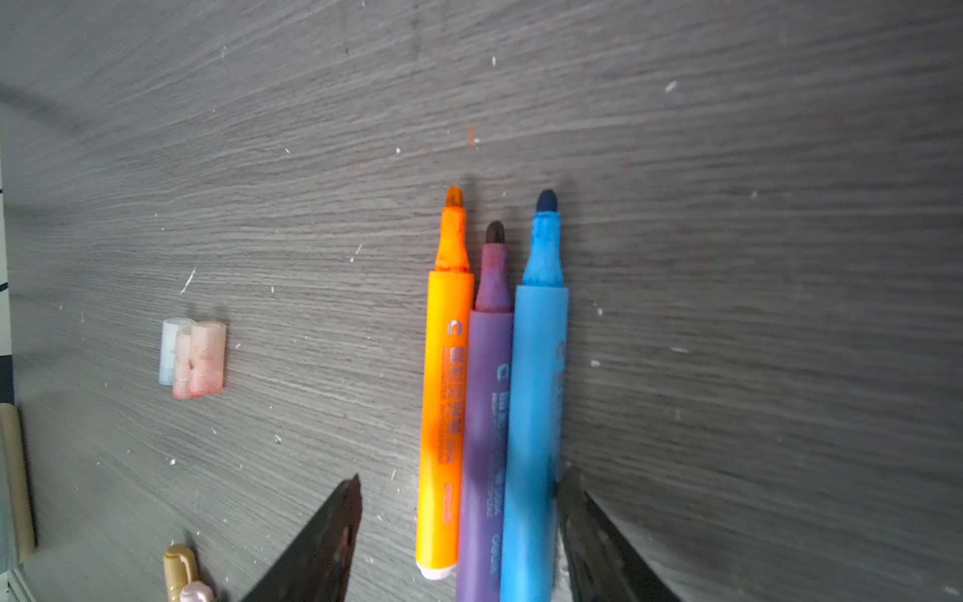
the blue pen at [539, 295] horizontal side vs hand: Right
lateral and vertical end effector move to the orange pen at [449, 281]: Left by 0 inches, up by 2 inches
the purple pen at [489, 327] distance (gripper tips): 2 inches
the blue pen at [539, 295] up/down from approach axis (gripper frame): Up by 2 inches
